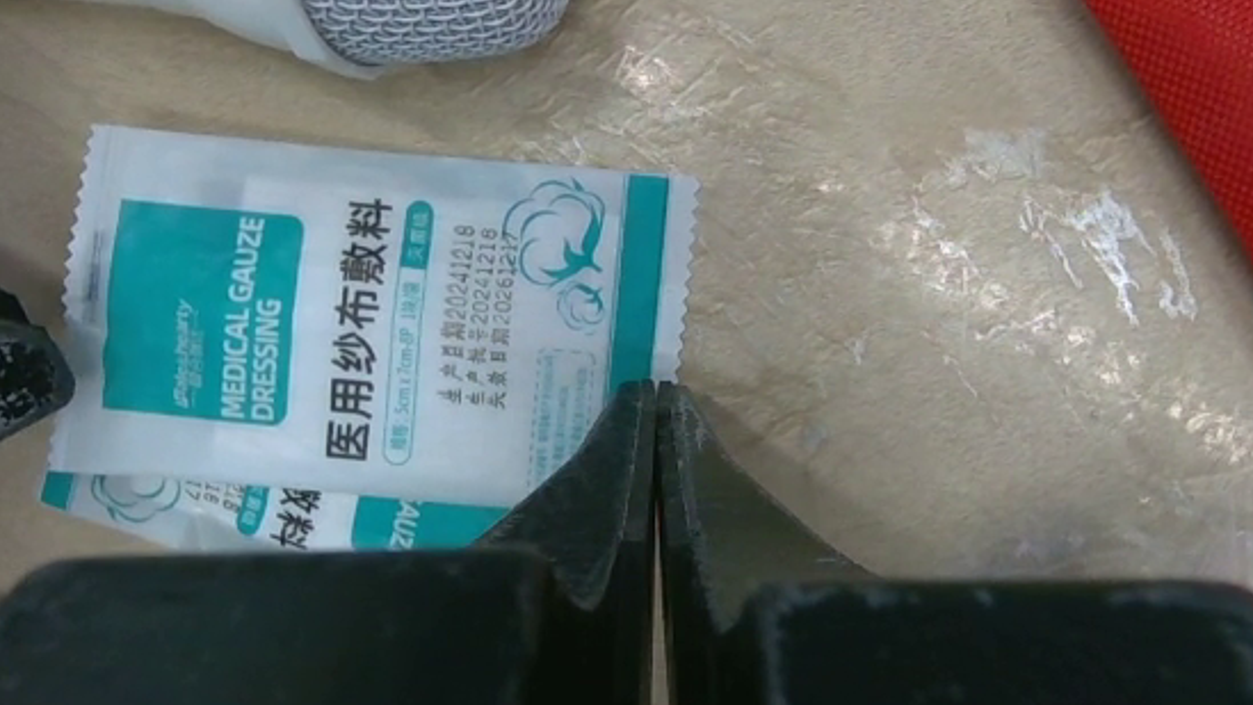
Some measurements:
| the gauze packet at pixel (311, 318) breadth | 5.8 cm |
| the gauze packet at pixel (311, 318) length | 11.0 cm |
